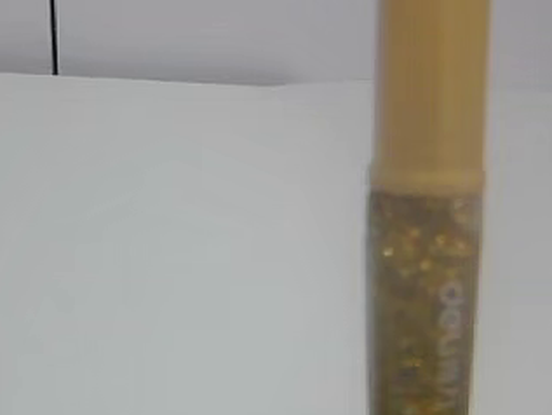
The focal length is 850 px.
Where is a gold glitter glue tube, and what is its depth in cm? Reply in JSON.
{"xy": [430, 61], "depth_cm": 9.1}
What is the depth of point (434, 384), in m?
0.102
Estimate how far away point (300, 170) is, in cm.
66.9
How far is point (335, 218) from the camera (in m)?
0.609
